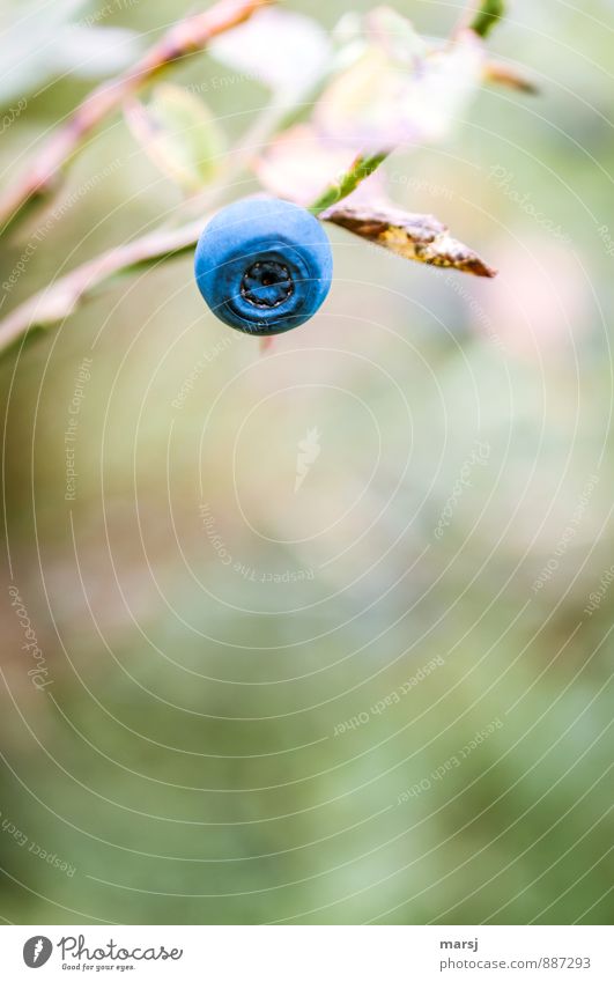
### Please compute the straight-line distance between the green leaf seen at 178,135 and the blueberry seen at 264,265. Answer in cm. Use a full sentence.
The 3D distance between the green leaf seen at 178,135 and the blueberry seen at 264,265 comes to 2.6 cm.

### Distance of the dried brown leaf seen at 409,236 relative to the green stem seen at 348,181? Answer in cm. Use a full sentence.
In the real scene, the green stem seen at 348,181 and the dried brown leaf seen at 409,236 are separated by 0.8 cm, point to point.

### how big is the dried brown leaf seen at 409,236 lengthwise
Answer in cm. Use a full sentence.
From one end to the other, the dried brown leaf seen at 409,236 is roughly 1.0 cm.

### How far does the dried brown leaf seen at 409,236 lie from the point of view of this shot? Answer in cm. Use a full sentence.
Along the camera's viewing axis, the dried brown leaf seen at 409,236 is 7.9 cm out.

